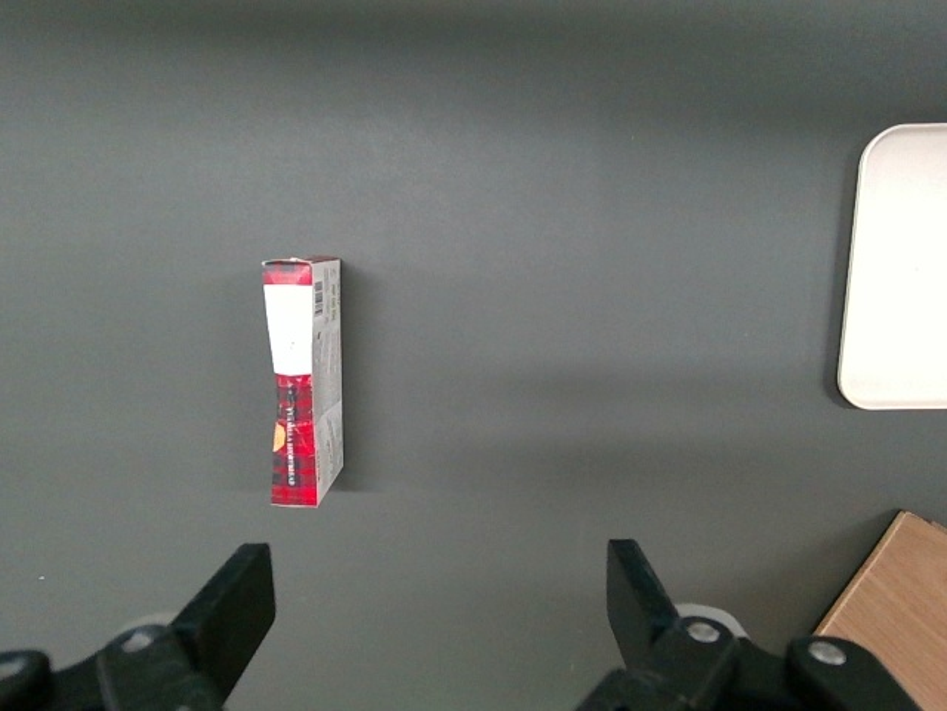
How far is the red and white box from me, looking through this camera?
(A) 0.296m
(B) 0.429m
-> (B)
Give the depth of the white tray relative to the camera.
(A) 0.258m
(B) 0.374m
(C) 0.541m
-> (C)
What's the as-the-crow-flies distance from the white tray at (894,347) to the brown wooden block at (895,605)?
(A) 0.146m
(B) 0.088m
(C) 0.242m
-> (C)
